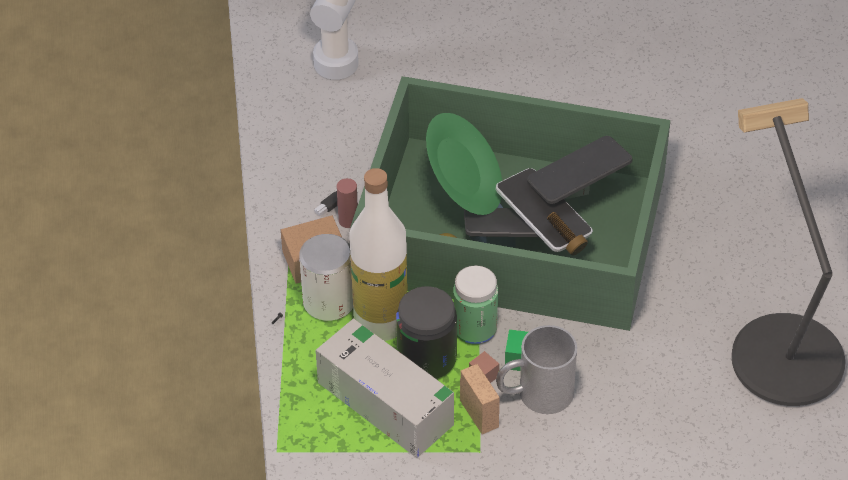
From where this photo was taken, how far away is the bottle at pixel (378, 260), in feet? ~10 feet.
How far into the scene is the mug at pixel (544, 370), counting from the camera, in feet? ~9 feet.
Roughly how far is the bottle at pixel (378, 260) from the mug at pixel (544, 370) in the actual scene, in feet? ~1 foot.
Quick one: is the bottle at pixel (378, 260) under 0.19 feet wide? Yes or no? No.
